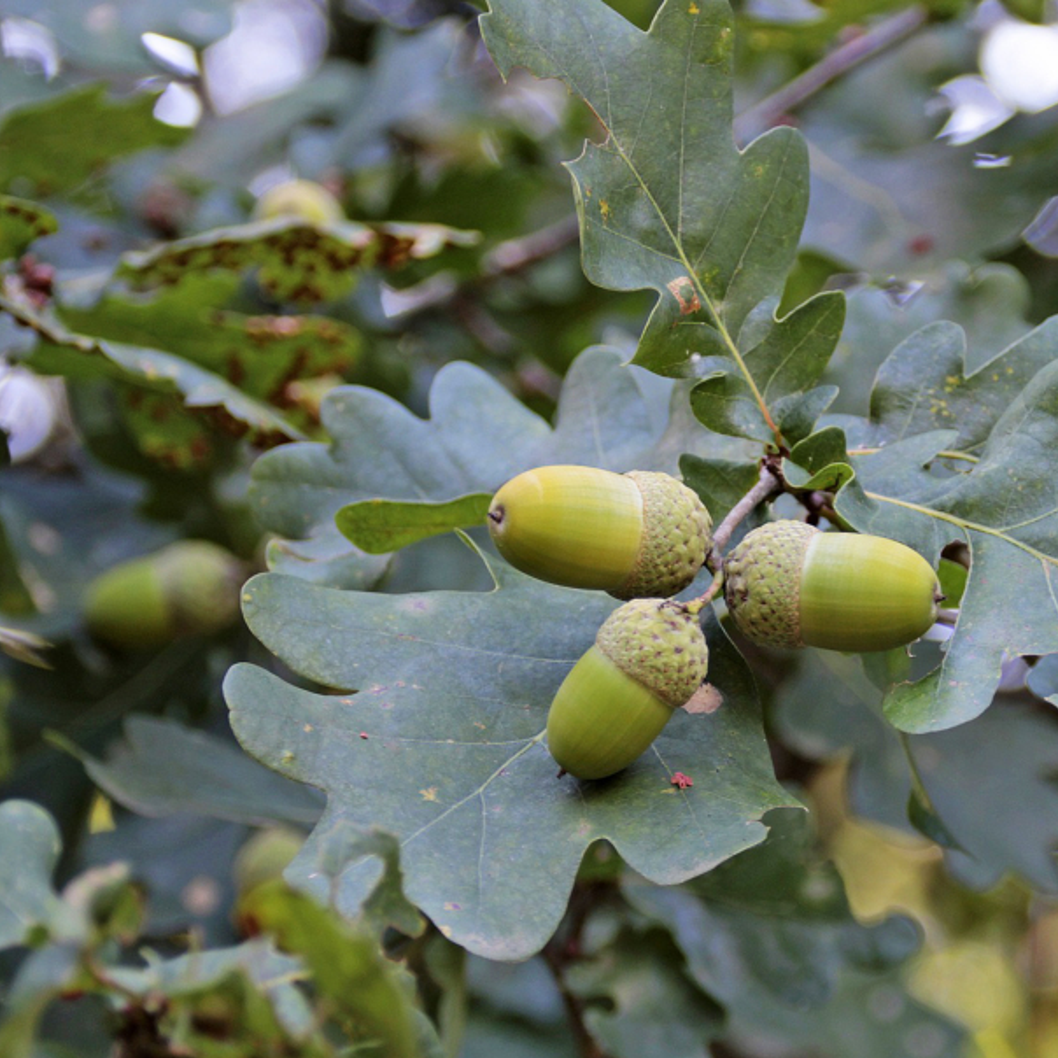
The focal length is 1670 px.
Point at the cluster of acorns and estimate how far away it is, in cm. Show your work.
Location: (666, 629)
Endpoints: (505, 557), (939, 598)
Size in pixels = √((939 − 505)² + (598 − 557)²) = 436 px
Actual size ≈ 5.1 cm
Distance = focal length × actual size ÷ size in pixels = 1670 × 5.1 ÷ 436 = 19.5 cm
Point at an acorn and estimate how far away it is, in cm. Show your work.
Location: (601, 529)
Endpoints: (491, 514), (706, 543)
Size in pixels = √((706 − 491)² + (543 − 514)²) = 217 px
Actual size ≈ 2.6 cm
Distance = focal length × actual size ÷ size in pixels = 1670 × 2.6 ÷ 217 = 20.0 cm
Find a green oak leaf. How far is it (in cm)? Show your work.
Location: (484, 750)
Endpoints: (237, 670), (759, 836)
Size in pixels = √((759 − 237)² + (836 − 670)²) = 548 px
Actual size ≈ 6.7 cm
Distance = focal length × actual size ÷ size in pixels = 1670 × 6.7 ÷ 548 = 20.4 cm
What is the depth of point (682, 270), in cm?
21.4
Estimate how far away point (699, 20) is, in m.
0.213
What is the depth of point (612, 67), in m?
0.209
